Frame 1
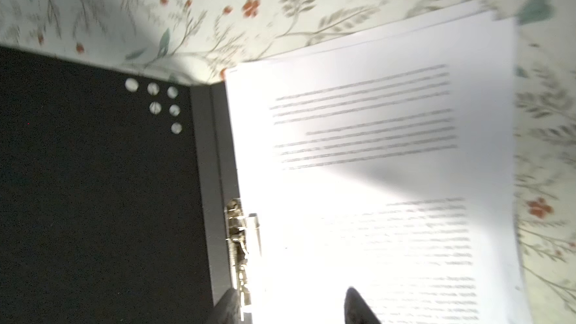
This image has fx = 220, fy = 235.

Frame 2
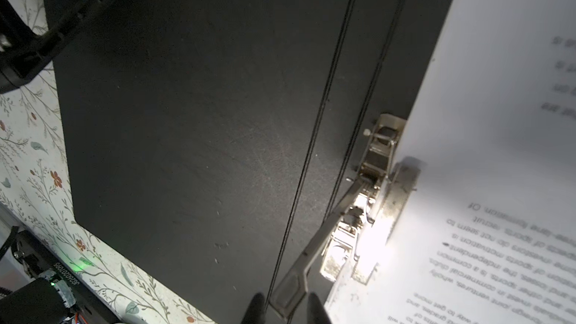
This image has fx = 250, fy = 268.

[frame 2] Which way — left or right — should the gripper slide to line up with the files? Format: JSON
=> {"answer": "right"}
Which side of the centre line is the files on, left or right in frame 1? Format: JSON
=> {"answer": "right"}
